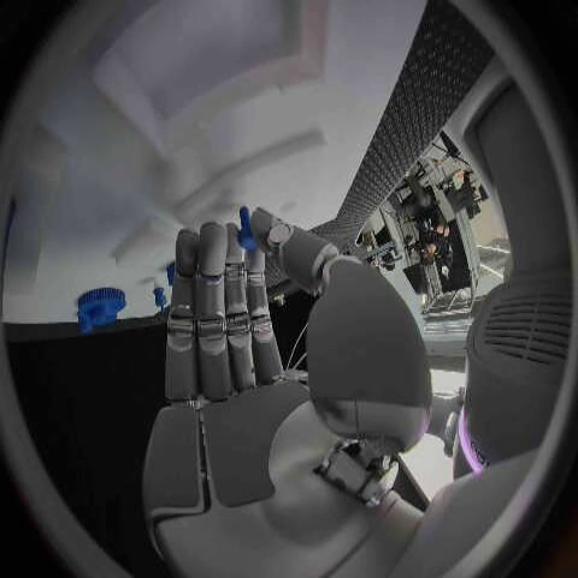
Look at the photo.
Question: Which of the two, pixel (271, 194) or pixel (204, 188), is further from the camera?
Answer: pixel (271, 194)

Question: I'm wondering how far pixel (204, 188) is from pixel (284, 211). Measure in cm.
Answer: roughly 8.5 centimetres

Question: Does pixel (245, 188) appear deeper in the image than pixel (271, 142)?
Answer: yes

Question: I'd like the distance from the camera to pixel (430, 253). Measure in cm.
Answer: roughly 189.5 centimetres

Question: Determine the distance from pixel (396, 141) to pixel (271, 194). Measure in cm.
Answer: roughly 13.5 centimetres

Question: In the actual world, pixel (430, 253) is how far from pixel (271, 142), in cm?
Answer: roughly 291.3 centimetres

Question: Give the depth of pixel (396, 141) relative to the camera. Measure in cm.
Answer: roughly 11.4 centimetres

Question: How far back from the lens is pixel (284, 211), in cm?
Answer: roughly 15.5 centimetres

